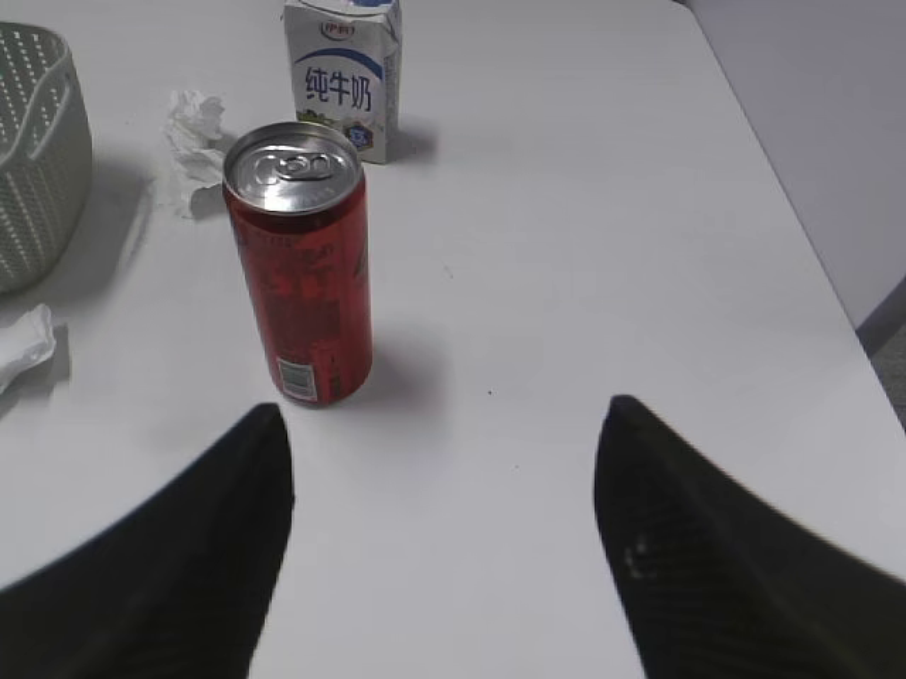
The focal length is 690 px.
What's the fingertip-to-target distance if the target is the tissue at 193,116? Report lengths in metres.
0.398 metres
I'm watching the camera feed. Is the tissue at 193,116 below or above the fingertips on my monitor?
above
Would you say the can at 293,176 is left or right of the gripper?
left
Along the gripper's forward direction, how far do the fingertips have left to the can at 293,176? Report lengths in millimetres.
156 millimetres
